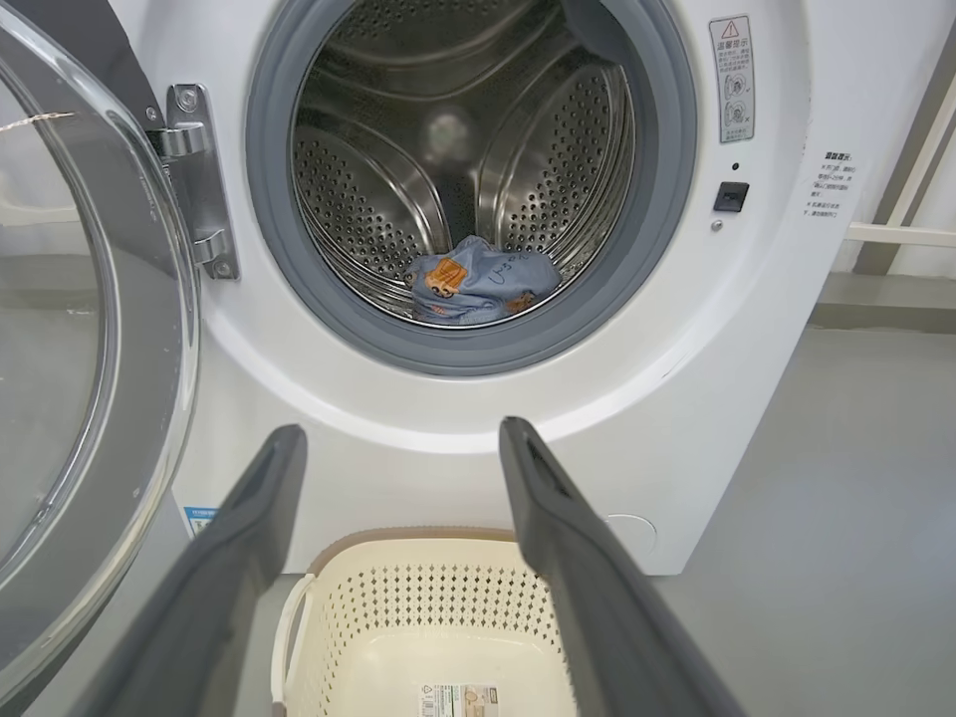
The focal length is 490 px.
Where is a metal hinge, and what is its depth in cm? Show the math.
Position in the image: (184, 142)
Endpoints: (171, 85), (209, 276)
Apparent span = sqrt((209 - 171)^2 + (276 - 85)^2) = 195 px
Real span: about 13.7 cm
Depth = focal length * real span / apparent span = 490 * 13.7 / 195 = 34.4 cm
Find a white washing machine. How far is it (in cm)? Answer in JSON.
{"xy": [110, 225], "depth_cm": 24.1}
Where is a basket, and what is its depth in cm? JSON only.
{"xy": [419, 623], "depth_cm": 53.0}
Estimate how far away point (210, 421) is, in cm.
45.0
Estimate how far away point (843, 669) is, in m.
0.50
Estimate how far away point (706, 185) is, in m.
0.36
